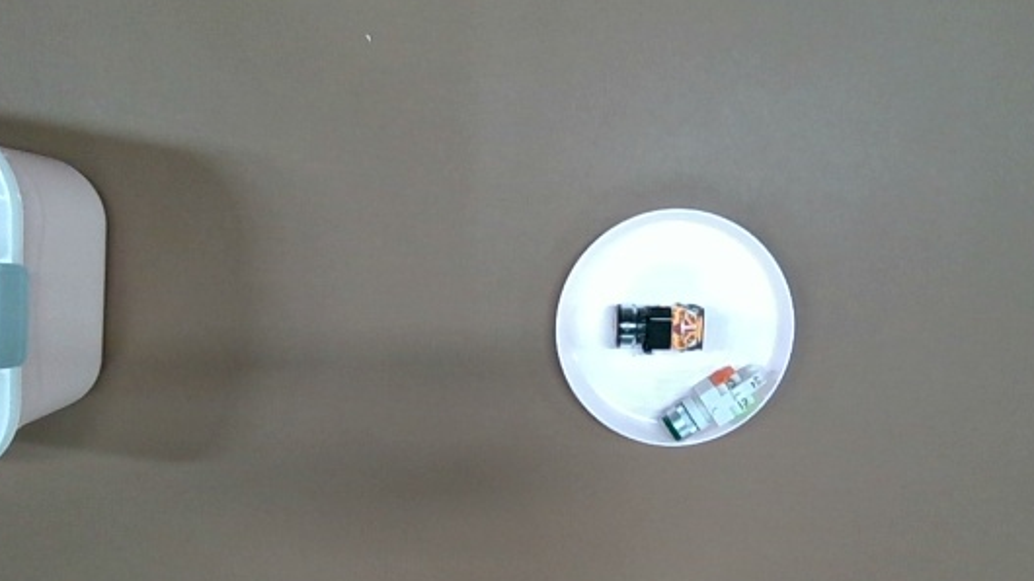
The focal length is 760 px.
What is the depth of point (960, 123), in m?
0.564
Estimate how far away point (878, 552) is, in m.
0.633
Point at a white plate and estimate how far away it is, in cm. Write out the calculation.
Location: (670, 256)
Endpoints: (556, 327), (793, 327)
Apparent size = 793 − 556 = 237 px
Actual size ≈ 18.3 cm
Depth = focal length × actual size / apparent size = 760 × 18.3 / 237 = 58.7 cm
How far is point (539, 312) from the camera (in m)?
0.601
